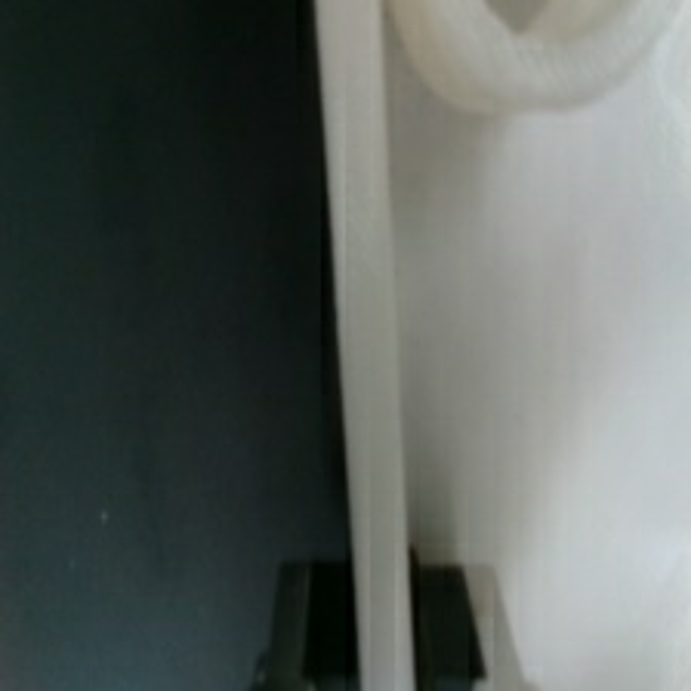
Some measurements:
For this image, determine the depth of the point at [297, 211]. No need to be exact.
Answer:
3 inches
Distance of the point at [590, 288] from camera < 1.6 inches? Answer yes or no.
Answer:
no
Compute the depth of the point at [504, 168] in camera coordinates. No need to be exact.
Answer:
3 inches
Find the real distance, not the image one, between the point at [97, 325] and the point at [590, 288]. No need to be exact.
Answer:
3 inches
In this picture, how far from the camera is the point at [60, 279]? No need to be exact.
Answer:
3 inches
